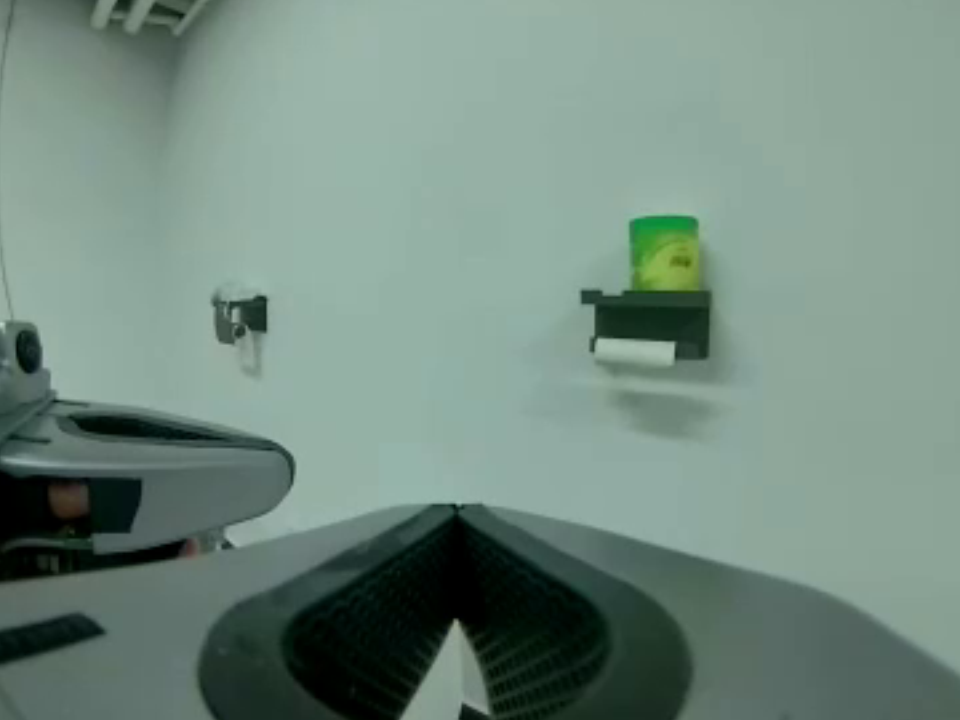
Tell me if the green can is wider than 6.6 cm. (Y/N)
Y
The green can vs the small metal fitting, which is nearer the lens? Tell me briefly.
Pretty sure it's the green can.
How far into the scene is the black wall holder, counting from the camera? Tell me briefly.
The depth is 51.1 cm.
